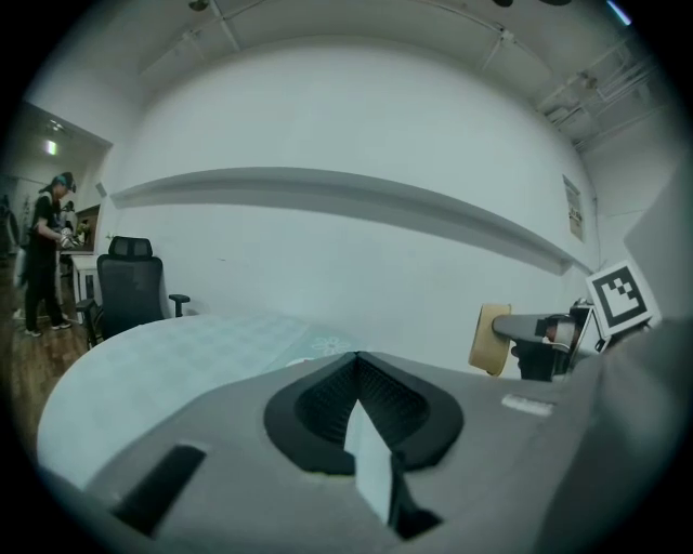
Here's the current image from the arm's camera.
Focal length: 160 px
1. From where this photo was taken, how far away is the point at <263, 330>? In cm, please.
65 centimetres.
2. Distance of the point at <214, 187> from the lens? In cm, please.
85 centimetres.
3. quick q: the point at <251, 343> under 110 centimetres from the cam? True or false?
True.
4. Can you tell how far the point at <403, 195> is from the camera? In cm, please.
80 centimetres.
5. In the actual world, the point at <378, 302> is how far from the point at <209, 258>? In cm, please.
109 centimetres.
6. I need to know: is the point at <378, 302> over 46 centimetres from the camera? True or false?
True.
